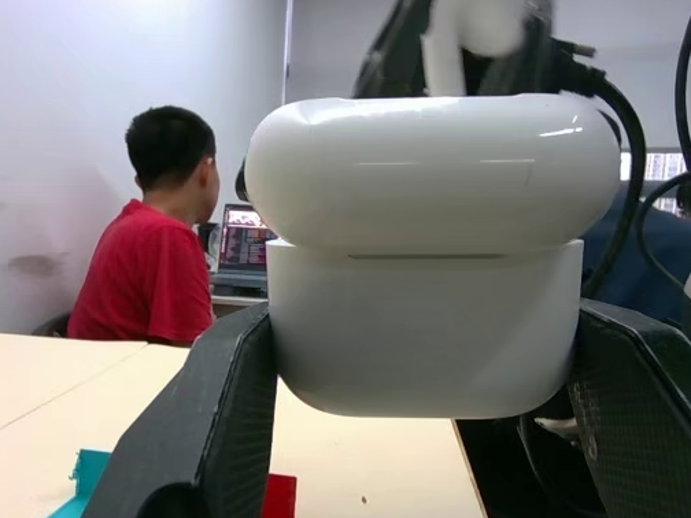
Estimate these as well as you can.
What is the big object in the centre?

a white earbud-style charging case

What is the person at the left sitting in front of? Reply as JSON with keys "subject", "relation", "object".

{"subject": "person in red shirt", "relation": "in front of", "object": "laptop"}

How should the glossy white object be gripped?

Gently, by its sides, without squeezing hard

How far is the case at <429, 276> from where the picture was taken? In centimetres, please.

Depth: 8.4 cm.

